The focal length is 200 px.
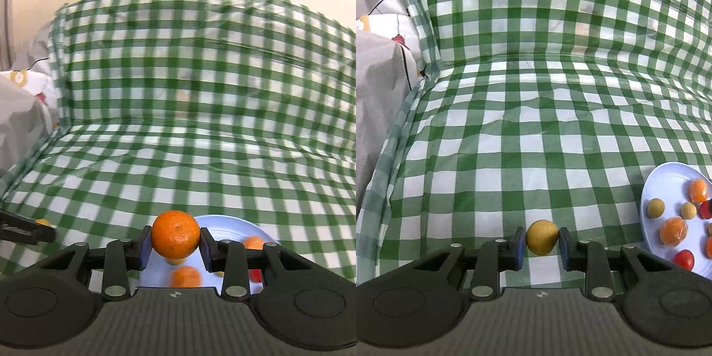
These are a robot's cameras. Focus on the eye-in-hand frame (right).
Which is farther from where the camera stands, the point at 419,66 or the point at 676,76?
the point at 676,76

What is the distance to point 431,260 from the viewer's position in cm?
7.8

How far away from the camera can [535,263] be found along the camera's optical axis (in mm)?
215

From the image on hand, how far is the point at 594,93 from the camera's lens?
0.373 m

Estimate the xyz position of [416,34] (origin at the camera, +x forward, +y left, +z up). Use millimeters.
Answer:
(281, 240, 288)

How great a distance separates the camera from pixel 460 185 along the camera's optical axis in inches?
9.98

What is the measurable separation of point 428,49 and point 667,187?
50.8 centimetres

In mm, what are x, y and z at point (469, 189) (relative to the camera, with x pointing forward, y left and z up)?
(252, 83, -14)

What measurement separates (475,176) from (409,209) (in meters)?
0.103

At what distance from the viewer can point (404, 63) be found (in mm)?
278

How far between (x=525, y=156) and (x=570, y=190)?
7.9 cm

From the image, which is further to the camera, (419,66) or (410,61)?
(419,66)

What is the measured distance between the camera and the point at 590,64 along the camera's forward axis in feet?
1.385

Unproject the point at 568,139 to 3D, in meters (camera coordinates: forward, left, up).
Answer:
(0.309, -0.054, 0.060)

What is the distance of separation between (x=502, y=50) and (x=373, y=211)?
15.86 inches

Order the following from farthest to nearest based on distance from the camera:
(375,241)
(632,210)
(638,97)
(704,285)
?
(638,97), (632,210), (375,241), (704,285)

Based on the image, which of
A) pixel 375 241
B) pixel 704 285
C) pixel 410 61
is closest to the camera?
pixel 704 285

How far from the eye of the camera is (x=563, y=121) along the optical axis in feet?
1.055

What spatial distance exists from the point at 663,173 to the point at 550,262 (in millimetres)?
214

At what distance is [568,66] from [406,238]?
1.486 feet

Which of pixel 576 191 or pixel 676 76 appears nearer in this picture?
pixel 576 191

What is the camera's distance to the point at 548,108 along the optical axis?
0.336m

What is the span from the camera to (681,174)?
0.899 feet
